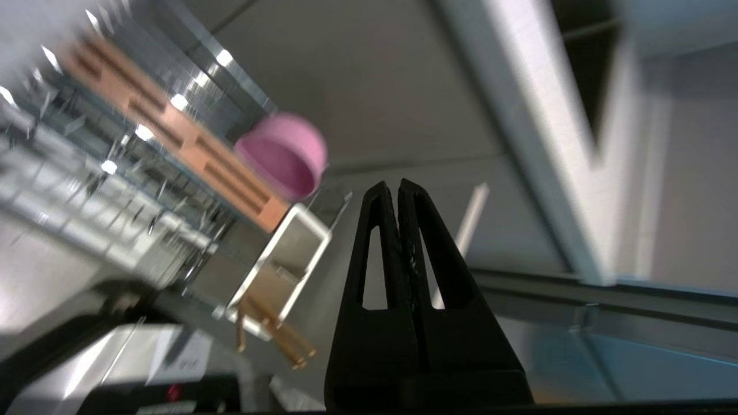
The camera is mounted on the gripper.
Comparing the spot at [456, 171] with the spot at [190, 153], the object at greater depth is the spot at [456, 171].
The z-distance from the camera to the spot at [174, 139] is 407 mm.
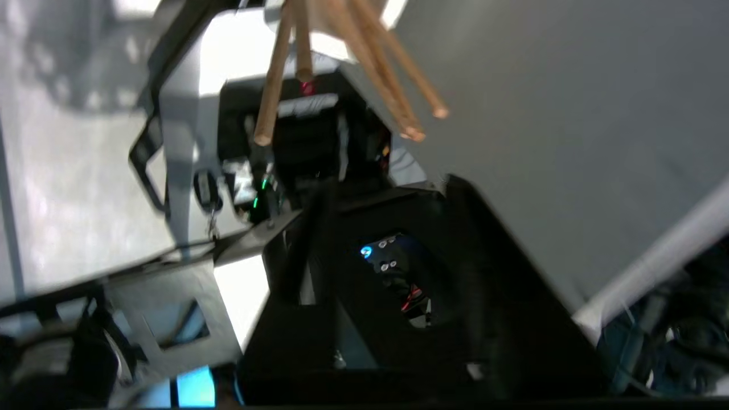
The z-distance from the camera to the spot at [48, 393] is 311 mm.
